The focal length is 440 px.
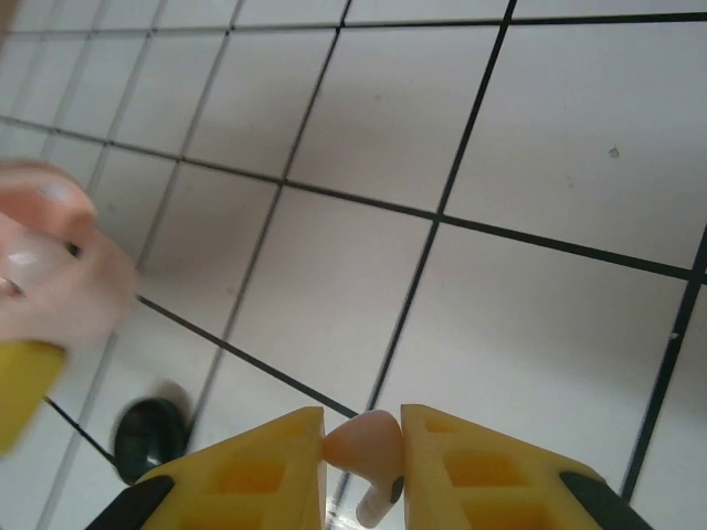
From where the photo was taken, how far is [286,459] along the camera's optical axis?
2.68 inches

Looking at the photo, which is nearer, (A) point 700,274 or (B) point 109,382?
(A) point 700,274

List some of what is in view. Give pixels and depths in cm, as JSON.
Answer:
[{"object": "round black disc", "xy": [149, 436], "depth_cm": 24.2}]

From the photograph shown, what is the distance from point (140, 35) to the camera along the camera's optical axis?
0.370m

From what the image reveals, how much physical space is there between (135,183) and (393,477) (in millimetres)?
312

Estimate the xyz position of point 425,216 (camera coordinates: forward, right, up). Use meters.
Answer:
(0.207, 0.034, 0.025)

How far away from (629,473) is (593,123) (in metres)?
0.134

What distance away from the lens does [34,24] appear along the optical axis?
19.10 inches

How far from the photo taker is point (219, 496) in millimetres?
59

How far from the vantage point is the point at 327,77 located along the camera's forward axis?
25.5cm

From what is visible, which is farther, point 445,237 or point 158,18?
point 158,18

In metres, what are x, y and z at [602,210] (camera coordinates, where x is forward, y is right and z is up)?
(0.170, 0.098, 0.023)

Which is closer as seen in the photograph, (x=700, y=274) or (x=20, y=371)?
(x=20, y=371)

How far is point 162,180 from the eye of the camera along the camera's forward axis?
311 mm

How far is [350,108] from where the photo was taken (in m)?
0.242

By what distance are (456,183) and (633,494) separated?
13.7cm

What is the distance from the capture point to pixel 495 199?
7.57 inches

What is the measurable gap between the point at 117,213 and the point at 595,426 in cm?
33.4
